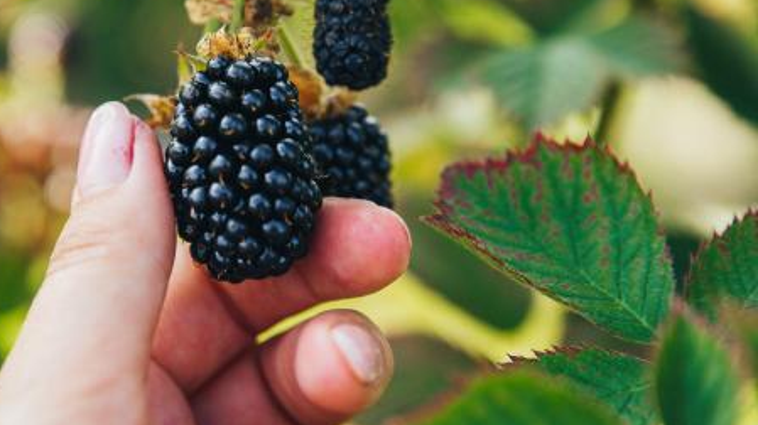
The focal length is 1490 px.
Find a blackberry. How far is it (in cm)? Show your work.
Location: (242, 169)
Opposite edges: (230, 58), (252, 277)
Size in the image = √((252 − 230)² + (277 − 58)²) = 220 px
Actual size ≈ 3.5 cm
Depth = focal length × actual size / size in the image = 1490 × 3.5 / 220 = 23.7 cm
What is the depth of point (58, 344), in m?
0.239
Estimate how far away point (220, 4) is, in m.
0.247
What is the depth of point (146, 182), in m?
0.248
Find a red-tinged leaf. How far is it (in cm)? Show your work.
Location: (564, 230)
Opposite edges: (451, 166), (671, 292)
Size in the image = √((671 − 451)² + (292 − 166)²) = 254 px
Actual size ≈ 3.9 cm
Depth = focal length × actual size / size in the image = 1490 × 3.9 / 254 = 22.9 cm
